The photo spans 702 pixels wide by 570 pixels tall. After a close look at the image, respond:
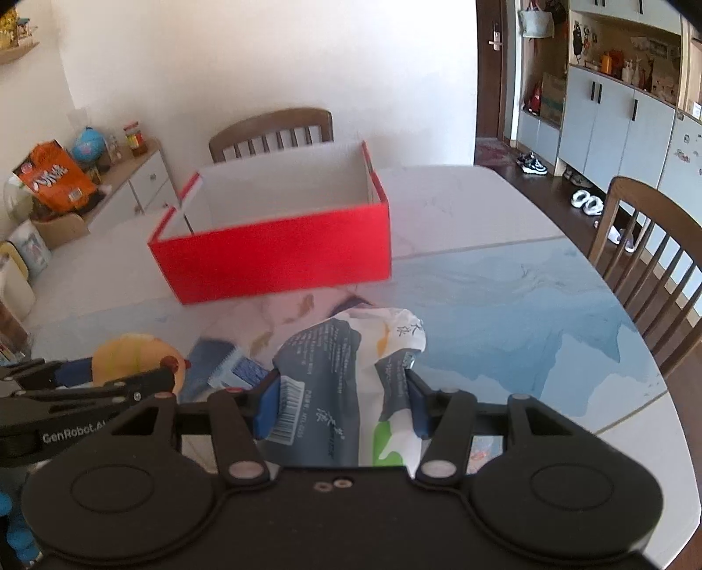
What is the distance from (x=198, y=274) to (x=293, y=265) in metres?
0.118

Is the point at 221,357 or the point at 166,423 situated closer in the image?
the point at 166,423

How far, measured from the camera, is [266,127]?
1.023 metres

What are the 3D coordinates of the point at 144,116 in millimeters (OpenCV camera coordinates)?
(-772, -709, 943)

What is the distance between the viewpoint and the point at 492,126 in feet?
8.541

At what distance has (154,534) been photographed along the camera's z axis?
3.5 cm

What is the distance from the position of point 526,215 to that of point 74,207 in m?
1.036

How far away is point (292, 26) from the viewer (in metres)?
0.815

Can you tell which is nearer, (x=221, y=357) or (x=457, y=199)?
(x=221, y=357)

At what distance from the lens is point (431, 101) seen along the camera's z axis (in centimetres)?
106.5

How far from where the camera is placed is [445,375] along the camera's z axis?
0.294 metres

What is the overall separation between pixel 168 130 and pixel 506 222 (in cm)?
121.2

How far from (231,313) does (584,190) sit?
95.22 inches

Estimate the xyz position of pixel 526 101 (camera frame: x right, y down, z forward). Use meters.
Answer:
(1.619, -1.753, 2.164)

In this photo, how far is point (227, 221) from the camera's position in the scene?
53.7cm

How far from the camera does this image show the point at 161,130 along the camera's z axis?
1.001 meters

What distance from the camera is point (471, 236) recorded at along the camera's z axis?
1.440 feet

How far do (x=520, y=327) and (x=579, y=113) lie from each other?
2347mm

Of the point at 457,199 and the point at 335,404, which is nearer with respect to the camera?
the point at 335,404

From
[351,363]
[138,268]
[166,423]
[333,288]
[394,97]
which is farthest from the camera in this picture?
[394,97]

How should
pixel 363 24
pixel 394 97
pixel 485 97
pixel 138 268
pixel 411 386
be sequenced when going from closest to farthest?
pixel 411 386 → pixel 138 268 → pixel 363 24 → pixel 394 97 → pixel 485 97

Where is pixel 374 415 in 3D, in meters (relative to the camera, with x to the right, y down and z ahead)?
(0.013, 0.047, 0.127)

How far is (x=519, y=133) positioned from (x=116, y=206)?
308.0 cm
